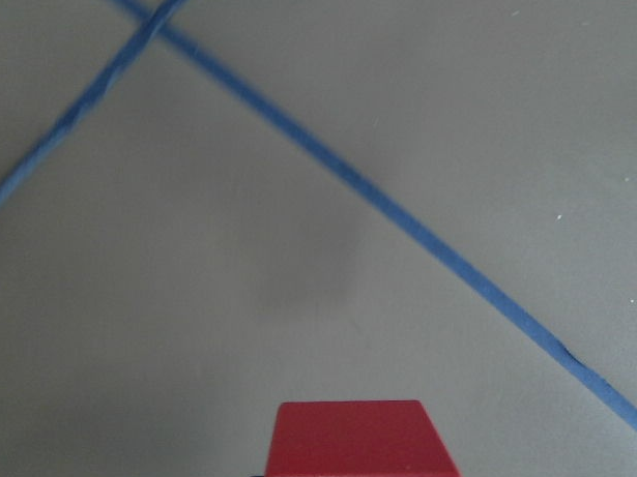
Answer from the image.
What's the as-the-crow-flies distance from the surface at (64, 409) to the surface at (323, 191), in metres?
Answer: roughly 0.180 m
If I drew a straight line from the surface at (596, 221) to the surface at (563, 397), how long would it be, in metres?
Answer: roughly 0.104 m
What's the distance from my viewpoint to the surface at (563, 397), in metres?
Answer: The depth is 0.277 m.
